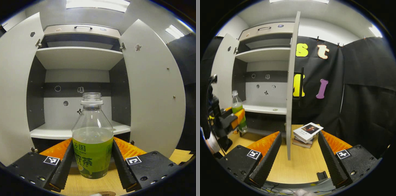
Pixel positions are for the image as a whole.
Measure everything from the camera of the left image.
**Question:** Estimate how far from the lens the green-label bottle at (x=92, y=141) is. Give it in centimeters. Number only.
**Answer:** 8.9

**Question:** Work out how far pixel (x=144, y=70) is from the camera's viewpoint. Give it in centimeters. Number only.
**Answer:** 29.9

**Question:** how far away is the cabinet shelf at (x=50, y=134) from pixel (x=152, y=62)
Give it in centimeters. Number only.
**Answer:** 52.2

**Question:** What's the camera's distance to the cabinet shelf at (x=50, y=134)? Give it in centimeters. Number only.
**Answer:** 31.2

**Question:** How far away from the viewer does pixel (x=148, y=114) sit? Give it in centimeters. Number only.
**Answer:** 28.9

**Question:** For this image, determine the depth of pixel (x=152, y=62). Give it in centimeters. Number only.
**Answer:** 24.9

